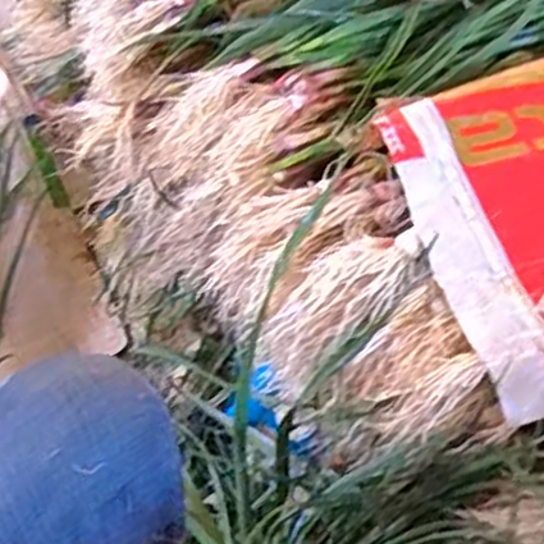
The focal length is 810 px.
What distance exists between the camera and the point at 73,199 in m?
0.99

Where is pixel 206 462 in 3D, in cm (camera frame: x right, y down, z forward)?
(-6.6, 18.8, 82.2)

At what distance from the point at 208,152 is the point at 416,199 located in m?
0.21

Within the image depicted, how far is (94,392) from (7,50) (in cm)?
80.6

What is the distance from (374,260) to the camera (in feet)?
2.04

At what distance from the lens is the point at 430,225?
616mm

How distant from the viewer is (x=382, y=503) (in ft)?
2.12

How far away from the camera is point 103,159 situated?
2.779ft

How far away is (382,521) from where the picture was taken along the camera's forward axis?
0.65m

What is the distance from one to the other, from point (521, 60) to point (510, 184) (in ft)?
0.50

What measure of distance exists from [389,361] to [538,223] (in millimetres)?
154

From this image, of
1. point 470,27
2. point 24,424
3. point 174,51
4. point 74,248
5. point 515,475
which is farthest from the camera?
point 74,248

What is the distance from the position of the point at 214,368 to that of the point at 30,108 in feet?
1.54

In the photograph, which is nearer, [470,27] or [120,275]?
[470,27]

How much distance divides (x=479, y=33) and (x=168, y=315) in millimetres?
415

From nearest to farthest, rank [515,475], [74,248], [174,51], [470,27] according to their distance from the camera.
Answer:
1. [515,475]
2. [470,27]
3. [174,51]
4. [74,248]

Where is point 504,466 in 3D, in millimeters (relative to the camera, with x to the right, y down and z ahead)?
(158, 131, 582)

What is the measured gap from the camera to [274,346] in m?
0.66

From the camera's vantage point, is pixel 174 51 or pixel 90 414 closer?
pixel 90 414

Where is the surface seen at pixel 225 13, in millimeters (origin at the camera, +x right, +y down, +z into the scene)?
(-51, -284, 864)

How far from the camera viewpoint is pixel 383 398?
606 millimetres

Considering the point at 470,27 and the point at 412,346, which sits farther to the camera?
the point at 470,27

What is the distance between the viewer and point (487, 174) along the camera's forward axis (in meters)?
0.64
